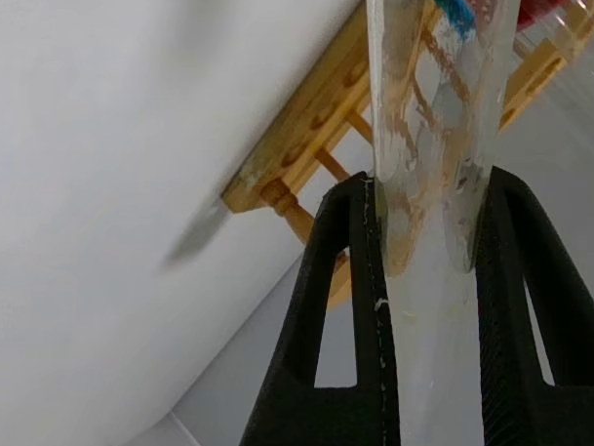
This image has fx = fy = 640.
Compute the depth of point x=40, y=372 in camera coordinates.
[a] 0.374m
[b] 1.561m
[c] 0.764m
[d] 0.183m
a
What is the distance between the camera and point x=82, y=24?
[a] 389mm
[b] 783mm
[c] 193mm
c
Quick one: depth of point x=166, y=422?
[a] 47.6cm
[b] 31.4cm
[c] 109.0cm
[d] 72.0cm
d
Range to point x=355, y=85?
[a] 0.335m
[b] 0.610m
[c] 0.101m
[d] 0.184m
a
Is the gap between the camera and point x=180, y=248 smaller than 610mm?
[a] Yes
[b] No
a
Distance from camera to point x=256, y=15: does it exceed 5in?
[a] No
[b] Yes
b
